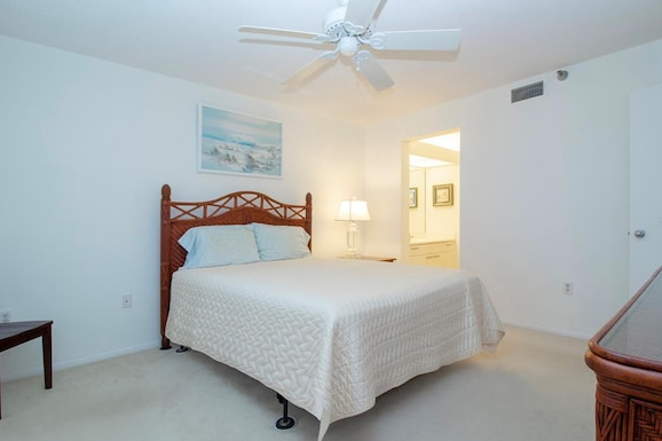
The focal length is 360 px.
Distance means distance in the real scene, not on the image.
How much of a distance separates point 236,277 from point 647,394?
7.36ft

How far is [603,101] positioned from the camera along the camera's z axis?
9.86ft

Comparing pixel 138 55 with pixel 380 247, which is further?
pixel 380 247

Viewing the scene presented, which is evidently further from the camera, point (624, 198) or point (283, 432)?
point (624, 198)

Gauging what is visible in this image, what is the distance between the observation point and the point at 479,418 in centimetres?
194

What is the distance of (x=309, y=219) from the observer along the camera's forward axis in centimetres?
419

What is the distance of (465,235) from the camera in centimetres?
392

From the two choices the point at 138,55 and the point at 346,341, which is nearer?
the point at 346,341

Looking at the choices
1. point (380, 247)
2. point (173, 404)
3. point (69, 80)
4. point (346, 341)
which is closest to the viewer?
point (346, 341)

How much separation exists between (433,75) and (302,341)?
8.71 feet

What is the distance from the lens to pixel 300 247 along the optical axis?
3.63 metres

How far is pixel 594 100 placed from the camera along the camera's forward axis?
10.00 feet

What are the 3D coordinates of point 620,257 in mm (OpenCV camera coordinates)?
(2383, 302, 2923)

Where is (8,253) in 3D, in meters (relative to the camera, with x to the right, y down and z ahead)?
(-2.26, 0.23, 2.52)

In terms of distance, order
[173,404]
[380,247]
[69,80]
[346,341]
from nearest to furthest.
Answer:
[346,341]
[173,404]
[69,80]
[380,247]

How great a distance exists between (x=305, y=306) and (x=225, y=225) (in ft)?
6.31

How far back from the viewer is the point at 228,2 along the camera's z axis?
2.17 m

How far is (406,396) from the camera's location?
86.3 inches

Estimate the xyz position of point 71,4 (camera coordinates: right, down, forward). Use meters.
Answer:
(-1.56, -1.30, 2.17)

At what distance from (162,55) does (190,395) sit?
8.28ft

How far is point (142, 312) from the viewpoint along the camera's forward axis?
311 cm

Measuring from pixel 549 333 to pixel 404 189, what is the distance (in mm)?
2268

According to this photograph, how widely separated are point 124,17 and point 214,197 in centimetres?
164
